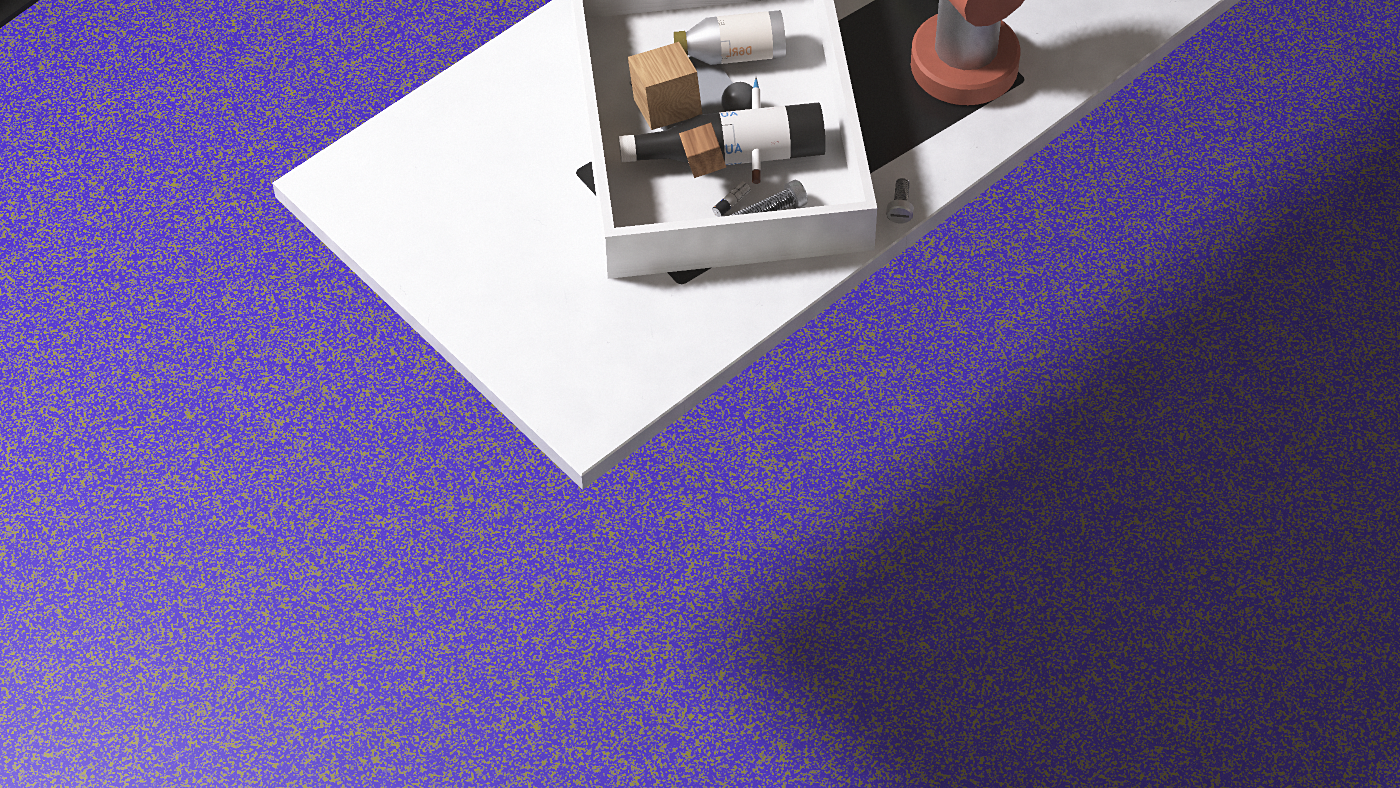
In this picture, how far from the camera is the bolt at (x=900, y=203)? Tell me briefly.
The distance from the camera to the bolt at (x=900, y=203) is 3.1 metres.
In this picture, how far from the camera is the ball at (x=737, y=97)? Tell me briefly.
The distance from the camera to the ball at (x=737, y=97) is 3.2 metres.
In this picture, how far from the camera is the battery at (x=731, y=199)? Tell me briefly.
The distance from the camera to the battery at (x=731, y=199) is 3.1 metres.
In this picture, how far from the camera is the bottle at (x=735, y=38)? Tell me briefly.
The distance from the camera to the bottle at (x=735, y=38) is 3.2 metres.
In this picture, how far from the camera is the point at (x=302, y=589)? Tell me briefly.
The distance from the camera to the point at (x=302, y=589) is 3.9 metres.
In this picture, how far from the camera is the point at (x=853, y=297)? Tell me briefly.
The distance from the camera to the point at (x=853, y=297) is 4.1 metres.
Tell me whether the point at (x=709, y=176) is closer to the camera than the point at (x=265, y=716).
Yes.
